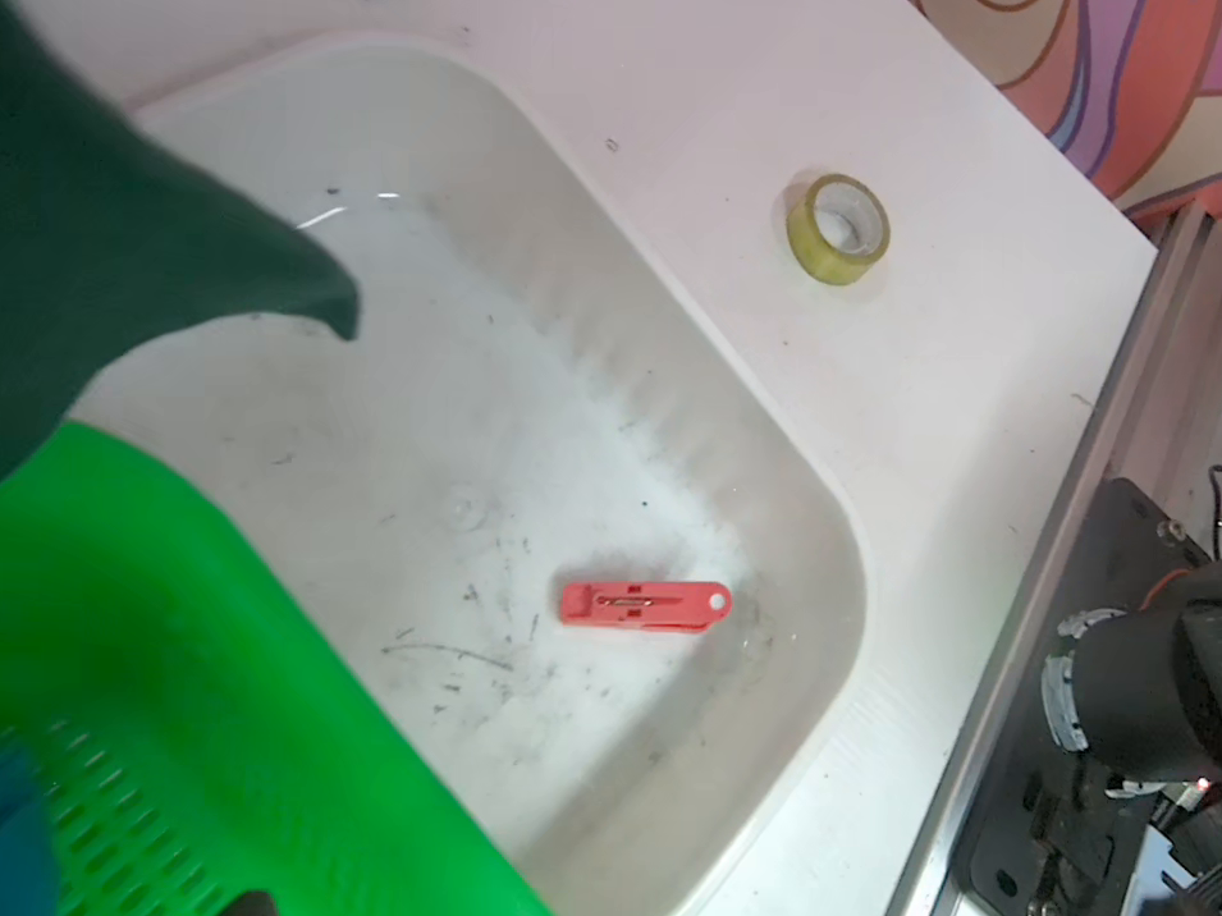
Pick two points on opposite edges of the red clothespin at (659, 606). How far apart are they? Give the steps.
Actual size: about 5.8 cm
Opposite edges: (560, 604), (732, 609)
Size in the image = sqrt((732 - 560)^2 + (609 - 604)^2) = 172 px
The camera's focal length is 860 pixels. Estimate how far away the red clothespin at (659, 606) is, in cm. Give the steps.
Depth = focal length * actual size / size in the image = 860 * 5.8 / 172 = 29.0 cm
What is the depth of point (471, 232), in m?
0.319
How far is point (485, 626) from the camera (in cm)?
28.1
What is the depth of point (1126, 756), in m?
0.327
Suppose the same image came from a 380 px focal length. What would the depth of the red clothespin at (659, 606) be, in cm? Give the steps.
Depth = focal length * actual size / size in the image = 380 * 5.8 / 172 = 12.8 cm
